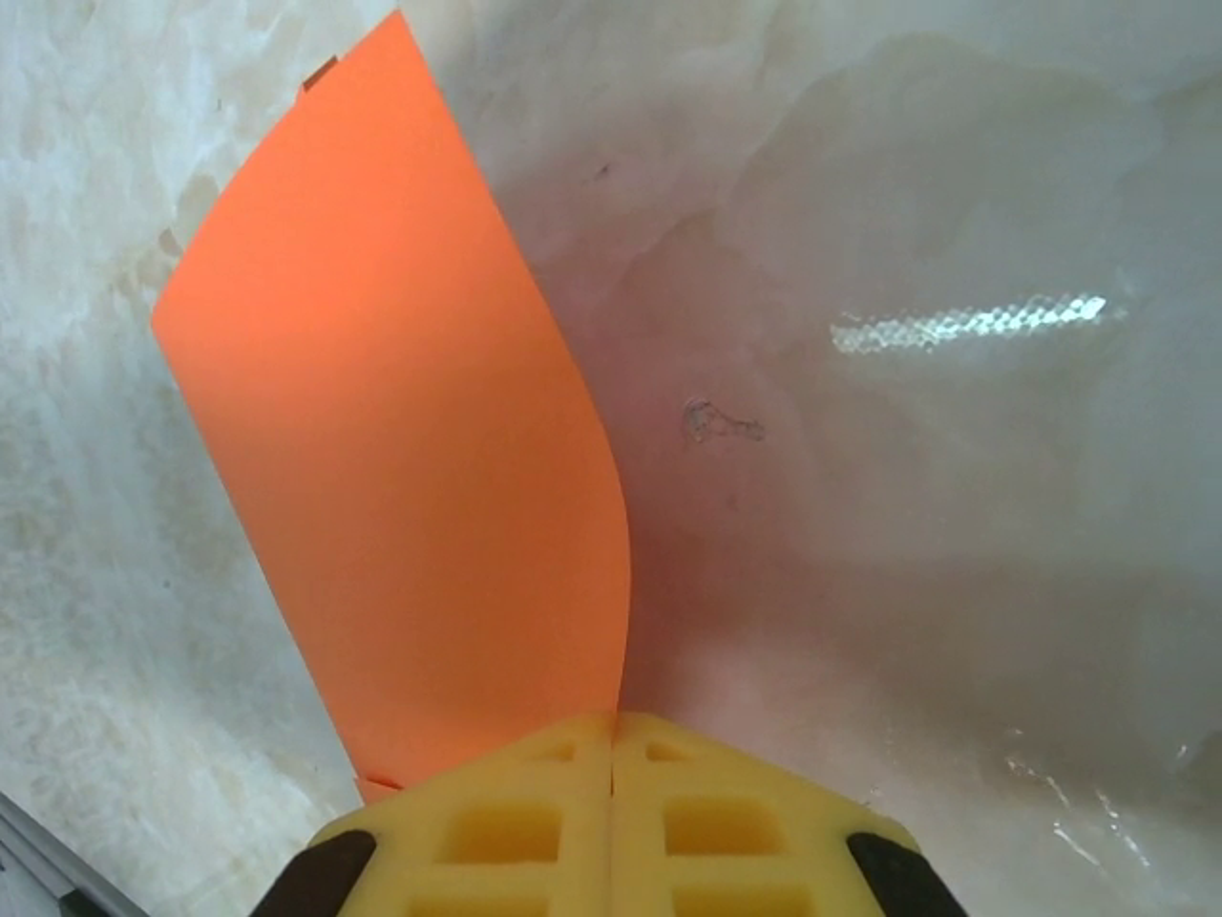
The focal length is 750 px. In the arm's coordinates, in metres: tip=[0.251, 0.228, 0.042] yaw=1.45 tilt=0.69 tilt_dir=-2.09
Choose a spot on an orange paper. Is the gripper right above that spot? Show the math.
Orange paper: at (384, 390)
Spot straight below the gripper: (746, 652)
Error right in the picture ≈ -0.036 m
Error up in the picture ≈ 0.043 m
Picture right, in the arm's axes = (cos(yaw), sin(yaw)) = (cos(1.45), sin(1.45)) = (0.121, 0.993)
Picture up, in the arm's axes = (-sin(yaw), cos(yaw)) = (-0.993, 0.121)
Move = error right · picture right + error up · picture up = -0.036 · (0.121, 0.993) + 0.043 · (-0.993, 0.121) = (-0.047, -0.031) m
Target = tip + move = (0.251, 0.228) + (-0.047, -0.031) = (0.204, 0.197) m
Distance to move = √((-0.047)² + (-0.031)²) = 0.056 m
Lined up (within 0.02 m)? 0.056 ≥ 0.02, so no
